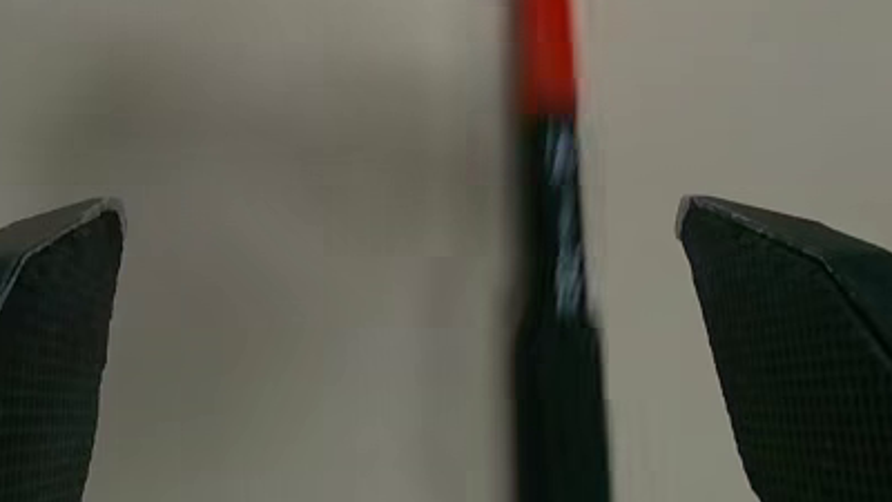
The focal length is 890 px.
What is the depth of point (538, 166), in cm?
15.5
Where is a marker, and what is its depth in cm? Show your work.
Location: (549, 282)
Edges: (514, 319), (594, 314)
Apparent size = √((594 - 514)² + (319 - 314)²) = 80 px
Physical size ≈ 1.3 cm
Distance from the camera = focal length · physical size / apparent size = 890 · 1.3 / 80 = 14.5 cm
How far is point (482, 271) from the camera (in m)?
0.15
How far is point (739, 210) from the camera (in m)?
0.09
